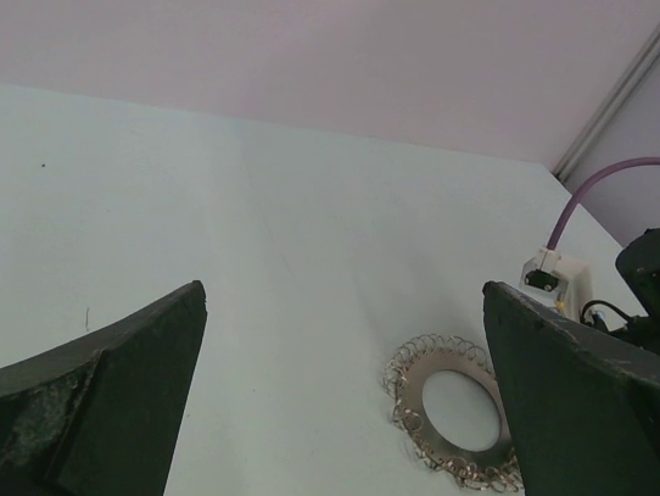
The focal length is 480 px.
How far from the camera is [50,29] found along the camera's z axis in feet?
1.952

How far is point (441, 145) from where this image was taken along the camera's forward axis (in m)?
0.913

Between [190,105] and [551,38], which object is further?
[551,38]

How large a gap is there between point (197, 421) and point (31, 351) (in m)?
0.139

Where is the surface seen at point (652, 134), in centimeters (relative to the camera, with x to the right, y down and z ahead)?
(62.5, -22.0, 88.8)

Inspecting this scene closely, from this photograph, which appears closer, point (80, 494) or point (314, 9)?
point (80, 494)

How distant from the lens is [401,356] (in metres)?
0.493

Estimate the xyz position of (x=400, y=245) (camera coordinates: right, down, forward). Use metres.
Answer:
(0.094, -0.003, 0.638)

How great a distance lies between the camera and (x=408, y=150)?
0.859m

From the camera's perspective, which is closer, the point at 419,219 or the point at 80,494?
the point at 80,494

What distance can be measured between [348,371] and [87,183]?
0.352m

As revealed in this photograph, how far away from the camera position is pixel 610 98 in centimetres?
94.4

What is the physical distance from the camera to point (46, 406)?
0.242 ft

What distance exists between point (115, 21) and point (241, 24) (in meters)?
0.161

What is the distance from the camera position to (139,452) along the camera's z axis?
0.347 feet

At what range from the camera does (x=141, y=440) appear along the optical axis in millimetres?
106

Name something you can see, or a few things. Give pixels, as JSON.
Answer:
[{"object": "ring", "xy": [459, 411]}]

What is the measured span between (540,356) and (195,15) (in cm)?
66.1
